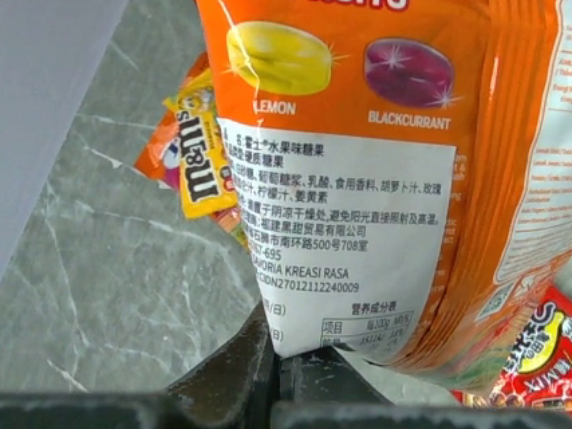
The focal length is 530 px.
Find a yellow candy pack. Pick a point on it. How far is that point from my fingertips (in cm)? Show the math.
Where the fingertips would meet: pixel (315, 310), depth ≈ 14.9 cm
Yellow candy pack: pixel (206, 185), depth ≈ 44.9 cm
Forward = object depth - fingertip depth = 44.9 - 14.9 = 30.0 cm
Right of the fingertips ≈ -9.0 cm
Down from the fingertips ≈ -6.8 cm
Straight-line distance = sqrt(forward^2 + right^2 + down^2) = sqrt(30.0^2 + (-9.0)^2 + (-6.8)^2) = 32.1 cm
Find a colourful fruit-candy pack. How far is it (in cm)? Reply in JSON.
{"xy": [567, 366], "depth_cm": 34.1}
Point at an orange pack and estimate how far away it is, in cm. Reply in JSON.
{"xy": [441, 89], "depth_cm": 8.8}
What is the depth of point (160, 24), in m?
0.58
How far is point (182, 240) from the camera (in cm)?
51.2
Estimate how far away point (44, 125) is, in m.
0.59
